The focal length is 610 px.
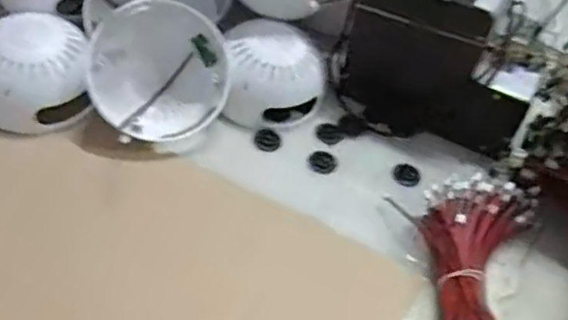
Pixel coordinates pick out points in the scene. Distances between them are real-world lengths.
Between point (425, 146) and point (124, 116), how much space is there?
10.52 inches

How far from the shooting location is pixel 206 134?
0.540 m

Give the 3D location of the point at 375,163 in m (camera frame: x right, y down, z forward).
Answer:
(0.081, 0.003, 0.541)

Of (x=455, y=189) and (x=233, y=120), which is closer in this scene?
(x=455, y=189)

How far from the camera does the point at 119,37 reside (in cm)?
51.5

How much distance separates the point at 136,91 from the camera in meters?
0.546

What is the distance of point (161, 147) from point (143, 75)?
2.72 inches

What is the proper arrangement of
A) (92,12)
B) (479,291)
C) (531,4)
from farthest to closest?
(531,4) > (92,12) > (479,291)

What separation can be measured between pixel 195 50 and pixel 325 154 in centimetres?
14.6

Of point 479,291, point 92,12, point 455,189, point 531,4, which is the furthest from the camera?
point 531,4

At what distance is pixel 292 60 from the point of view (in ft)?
1.760

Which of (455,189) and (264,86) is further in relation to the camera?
(264,86)

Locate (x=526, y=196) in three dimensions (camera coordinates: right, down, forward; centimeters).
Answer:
(19.6, 3.0, 49.2)

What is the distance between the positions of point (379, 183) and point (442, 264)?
0.346 ft

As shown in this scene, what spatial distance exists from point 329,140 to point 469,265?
0.560ft

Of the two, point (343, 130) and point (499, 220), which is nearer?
point (499, 220)

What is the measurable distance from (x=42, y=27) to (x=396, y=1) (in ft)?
0.953

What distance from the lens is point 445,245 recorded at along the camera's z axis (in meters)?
0.449

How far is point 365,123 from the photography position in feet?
1.866

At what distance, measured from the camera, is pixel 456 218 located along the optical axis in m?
0.462

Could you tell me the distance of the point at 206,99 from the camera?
0.536 metres

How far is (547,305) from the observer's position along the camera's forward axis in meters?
0.460

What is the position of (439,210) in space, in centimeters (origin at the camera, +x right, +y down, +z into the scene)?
(12.1, 4.0, 47.6)
